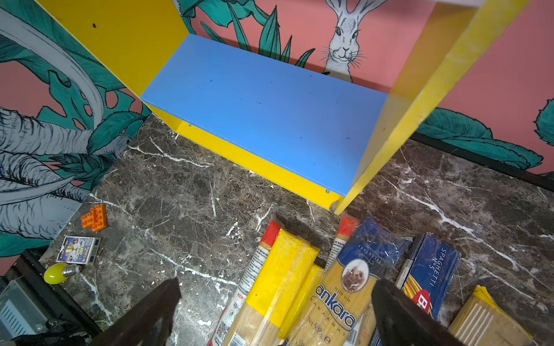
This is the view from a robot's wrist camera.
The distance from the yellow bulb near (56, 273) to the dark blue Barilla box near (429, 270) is 800 millimeters.
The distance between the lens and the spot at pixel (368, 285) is 321 millimeters.
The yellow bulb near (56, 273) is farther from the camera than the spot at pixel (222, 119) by 63 millimeters.
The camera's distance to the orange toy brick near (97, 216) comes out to 517 millimeters.
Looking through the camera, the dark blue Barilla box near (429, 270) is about 348 millimeters away.
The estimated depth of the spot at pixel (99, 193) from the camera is 551 millimeters.
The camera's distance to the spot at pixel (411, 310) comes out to 68 millimeters.
